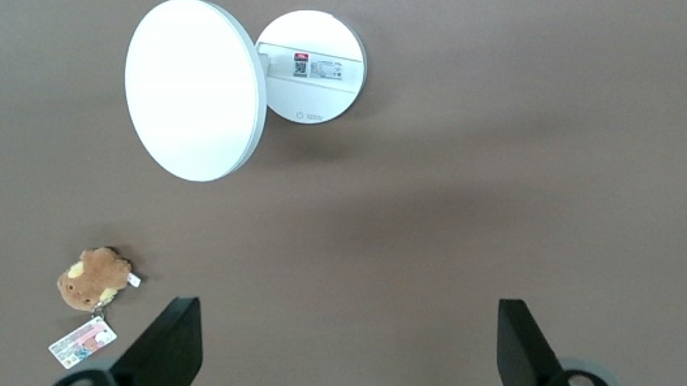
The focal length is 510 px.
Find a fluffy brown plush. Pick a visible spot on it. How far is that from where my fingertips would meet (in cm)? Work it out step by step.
Where the fingertips would meet: pixel (351, 310), depth ≈ 16.4 cm
Fluffy brown plush: pixel (90, 283), depth ≈ 58.3 cm
Forward = object depth - fingertip depth = 58.3 - 16.4 = 41.9 cm
Right of the fingertips ≈ -33.0 cm
Down from the fingertips ≈ 12.9 cm
Straight-line distance = √(forward² + right² + down²) = √(41.9² + (-33.0)² + 12.9²) = 54.9 cm
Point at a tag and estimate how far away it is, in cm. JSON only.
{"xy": [90, 335], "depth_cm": 62.7}
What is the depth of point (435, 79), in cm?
54.9
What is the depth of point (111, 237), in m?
0.605
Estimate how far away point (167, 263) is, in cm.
60.7
